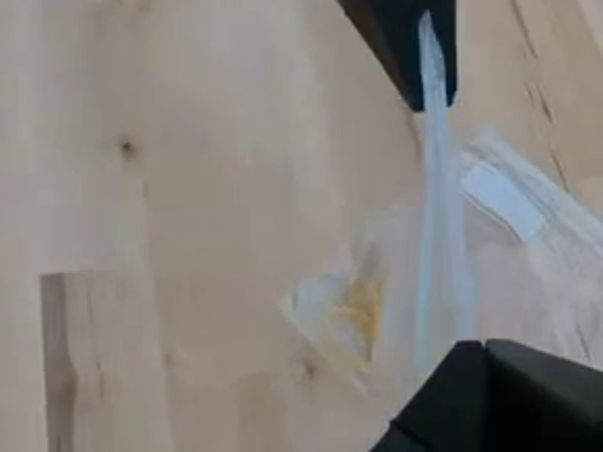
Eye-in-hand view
Input: What's the camera depth reading for the surface at (343, 329)? Roughly is fine. Don't use digits.
Output: twenty-nine centimetres
Input: Please tell me the depth of the surface at (583, 52) as seen from the camera. Roughly is fine. Don't use digits.
Output: thirty-eight centimetres
Input: Estimate the distance that separates the surface at (583, 52) and the surface at (566, 48). Roughly is fine. Don't use digits.
Output: one centimetre
Input: What is the true 3D distance from the surface at (224, 333) to the surface at (343, 329)? Roughly is fine. Don't use digits.
Output: five centimetres
